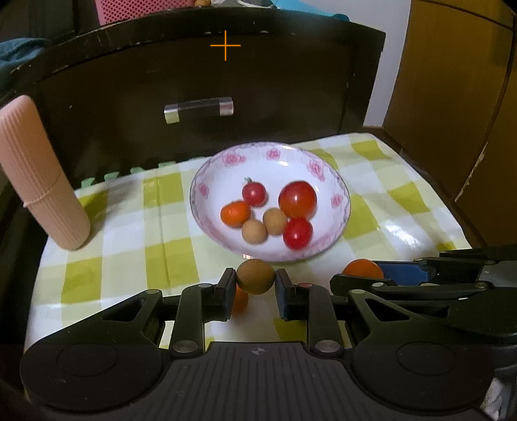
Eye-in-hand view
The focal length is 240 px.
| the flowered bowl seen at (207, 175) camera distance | 29.5cm |
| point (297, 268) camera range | 25.0cm |
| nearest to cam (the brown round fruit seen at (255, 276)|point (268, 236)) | the brown round fruit seen at (255, 276) |
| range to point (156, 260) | 24.5cm |
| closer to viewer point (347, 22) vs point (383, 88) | point (347, 22) |
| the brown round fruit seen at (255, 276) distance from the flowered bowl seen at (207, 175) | 18.3cm |
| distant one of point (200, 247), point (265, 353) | point (200, 247) |
